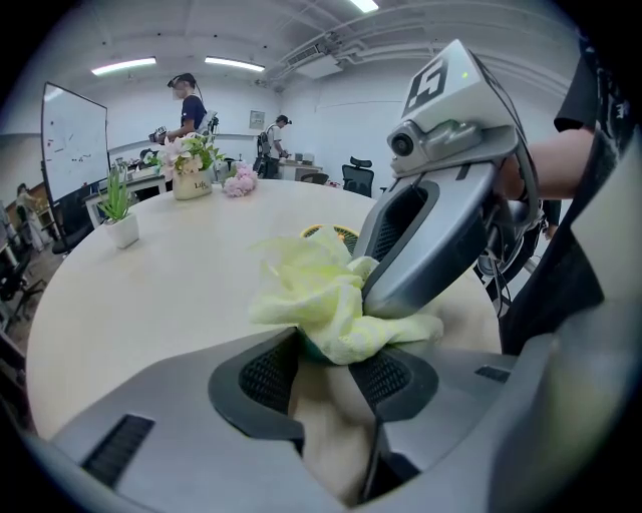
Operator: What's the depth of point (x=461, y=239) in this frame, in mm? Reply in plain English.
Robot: That's 66 mm.
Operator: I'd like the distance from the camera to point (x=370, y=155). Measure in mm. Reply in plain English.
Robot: 2423 mm from the camera.
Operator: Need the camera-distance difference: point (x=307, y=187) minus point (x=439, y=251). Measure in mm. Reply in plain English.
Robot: By about 577 mm.
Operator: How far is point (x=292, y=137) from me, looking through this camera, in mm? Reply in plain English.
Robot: The depth is 3613 mm.
